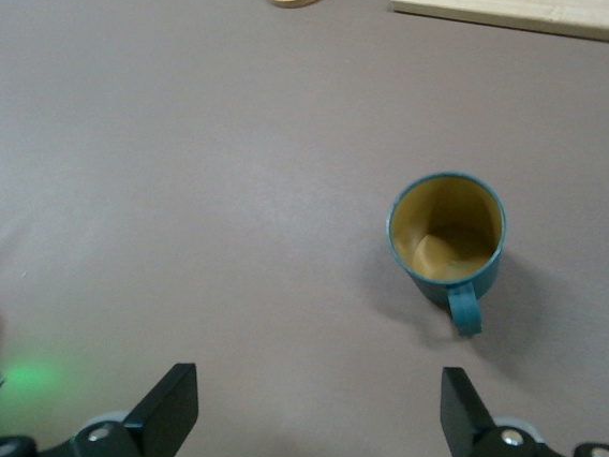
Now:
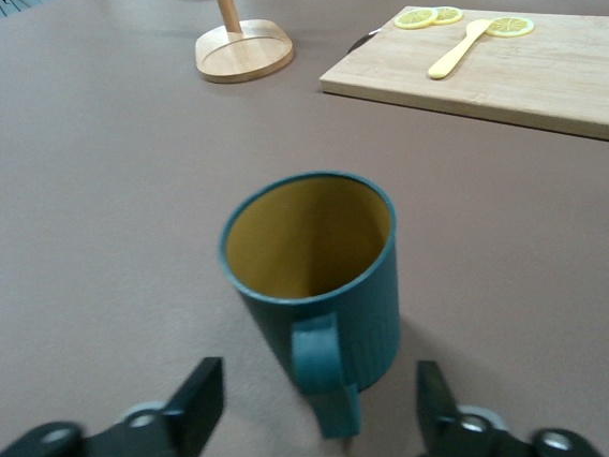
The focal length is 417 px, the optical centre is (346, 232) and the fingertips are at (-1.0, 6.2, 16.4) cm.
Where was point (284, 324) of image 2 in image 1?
[439, 288]
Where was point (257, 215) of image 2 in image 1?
[403, 205]
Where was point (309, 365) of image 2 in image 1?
[461, 313]
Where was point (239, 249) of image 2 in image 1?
[391, 229]
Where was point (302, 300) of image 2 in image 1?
[454, 281]
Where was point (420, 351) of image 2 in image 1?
[512, 269]
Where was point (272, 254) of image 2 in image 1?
[408, 222]
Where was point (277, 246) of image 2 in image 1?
[410, 216]
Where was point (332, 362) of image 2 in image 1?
[475, 310]
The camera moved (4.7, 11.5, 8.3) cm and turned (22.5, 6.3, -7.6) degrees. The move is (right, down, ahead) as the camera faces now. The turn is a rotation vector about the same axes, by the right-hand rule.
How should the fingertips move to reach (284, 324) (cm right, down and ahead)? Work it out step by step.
In image 1: (439, 288)
Lens distortion: small
Without the rotation = (439, 288) rotated by (-22.5, -6.3, 7.6) degrees = (380, 482)
Parallax in y = 482 - 324 = 158 px
Pixels from centre = 482 - 232 = 250 px
Depth = (focal length * move down - pixels from centre * move ahead) / parallax = (417 * 11.5 - 250 * 8.3) / 158 = (4795.5 - 2075) / 158 = 2720.5 / 158 = 17.2 cm
Right of the camera = (x - centre x) * depth / focal length = (284 - 346) * 17.2 / 417 = -2.6 cm
Down from the camera = (y - centre y) * depth / focal length = (324 - 232) * 17.2 / 417 = 3.8 cm
From the fingertips = (right, down, depth) - fingertips = (-2.6, 3.8, 17.2) - (-1.0, 6.2, 16.4) = (-1.6, -2.4, 0.8) cm
If I closed now, would that point be between the fingertips? no
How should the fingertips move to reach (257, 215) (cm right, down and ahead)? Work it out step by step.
In image 1: (403, 205)
Lens distortion: small
Without the rotation = (403, 205) rotated by (-22.5, -6.3, 7.6) degrees = (350, 378)
Parallax in y = 378 - 215 = 163 px
Pixels from centre = 378 - 232 = 146 px
Depth = (focal length * move down - pixels from centre * move ahead) / parallax = (417 * 11.5 - 146 * 8.3) / 163 = (4795.5 - 1211.8) / 163 = 3583.7 / 163 = 22.0 cm
Right of the camera = (x - centre x) * depth / focal length = (257 - 346) * 22.0 / 417 = -4.7 cm
Down from the camera = (y - centre y) * depth / focal length = (215 - 232) * 22.0 / 417 = -0.9 cm
From the fingertips = (right, down, depth) - fingertips = (-4.7, -0.9, 22.0) - (-1.0, 6.2, 16.4) = (-3.7, -7.1, 5.6) cm
If I closed now, would that point be between the fingertips? no
